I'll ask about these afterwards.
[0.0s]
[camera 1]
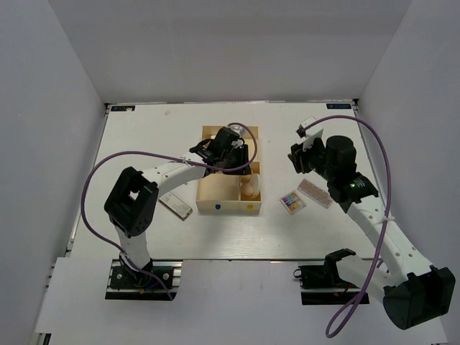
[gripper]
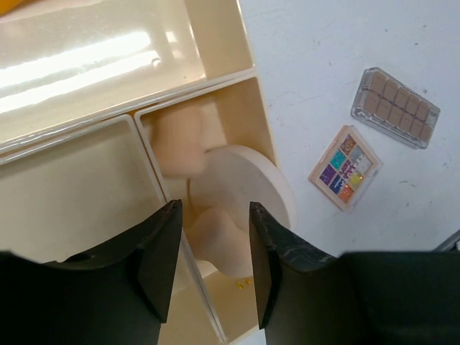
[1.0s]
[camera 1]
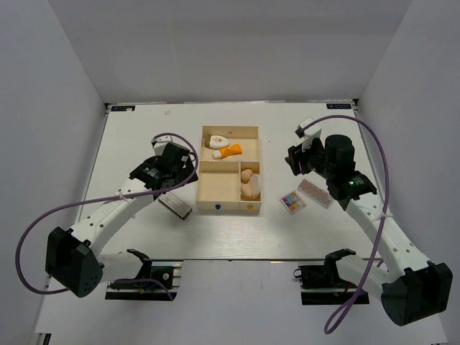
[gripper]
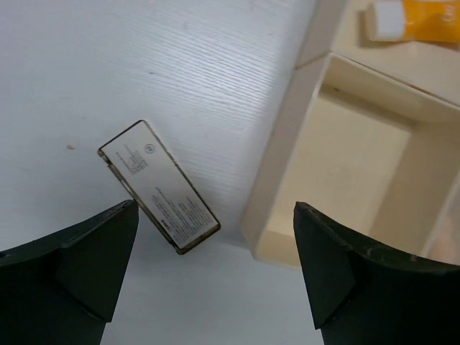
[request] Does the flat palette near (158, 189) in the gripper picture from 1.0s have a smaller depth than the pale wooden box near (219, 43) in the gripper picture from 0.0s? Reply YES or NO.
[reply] NO
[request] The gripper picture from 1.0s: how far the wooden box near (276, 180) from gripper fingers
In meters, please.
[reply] ~0.091 metres
